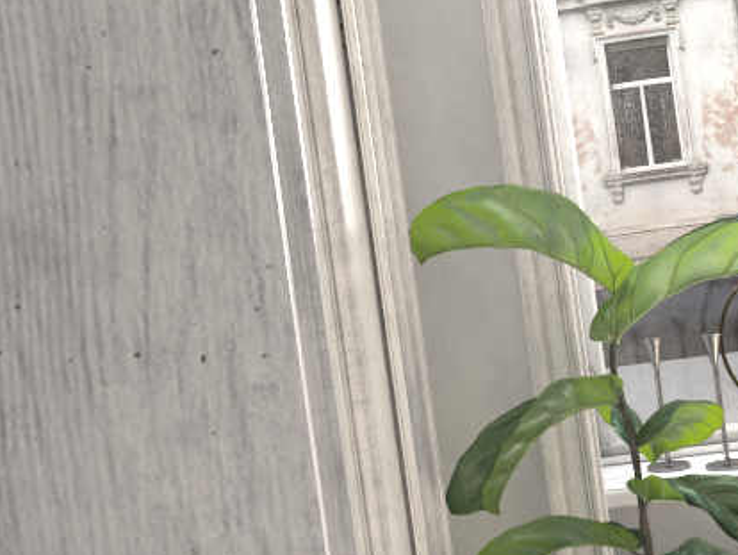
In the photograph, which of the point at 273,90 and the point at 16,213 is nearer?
the point at 16,213

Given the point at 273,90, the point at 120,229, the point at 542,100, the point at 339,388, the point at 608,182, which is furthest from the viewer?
the point at 608,182

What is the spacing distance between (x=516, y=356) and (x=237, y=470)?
3015 millimetres

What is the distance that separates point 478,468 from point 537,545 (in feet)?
0.88

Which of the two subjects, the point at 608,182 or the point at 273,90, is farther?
the point at 608,182

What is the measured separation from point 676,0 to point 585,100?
0.30 meters

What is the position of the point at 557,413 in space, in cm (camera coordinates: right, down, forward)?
(31, 23, 270)

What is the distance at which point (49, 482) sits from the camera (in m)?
0.23

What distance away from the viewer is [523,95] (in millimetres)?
3186

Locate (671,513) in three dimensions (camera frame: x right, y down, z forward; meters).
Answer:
(0.65, 0.51, 3.51)

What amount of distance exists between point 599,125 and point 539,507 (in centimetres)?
95

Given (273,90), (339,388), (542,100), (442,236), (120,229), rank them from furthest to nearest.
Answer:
(542,100) → (442,236) → (339,388) → (273,90) → (120,229)

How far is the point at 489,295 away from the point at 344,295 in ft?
2.78

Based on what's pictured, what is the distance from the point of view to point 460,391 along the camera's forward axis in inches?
127

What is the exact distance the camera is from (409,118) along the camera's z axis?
3.20 meters

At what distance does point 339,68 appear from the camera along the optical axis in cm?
246

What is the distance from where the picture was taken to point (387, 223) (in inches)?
101

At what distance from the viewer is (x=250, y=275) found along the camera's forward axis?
8.8 inches

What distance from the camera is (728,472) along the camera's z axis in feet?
11.4

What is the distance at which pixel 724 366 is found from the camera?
3.72m

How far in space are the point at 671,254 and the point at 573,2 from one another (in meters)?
1.12

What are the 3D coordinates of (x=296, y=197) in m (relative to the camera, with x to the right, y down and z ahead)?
(-0.06, -0.07, 1.31)

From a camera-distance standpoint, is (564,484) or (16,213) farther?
(564,484)
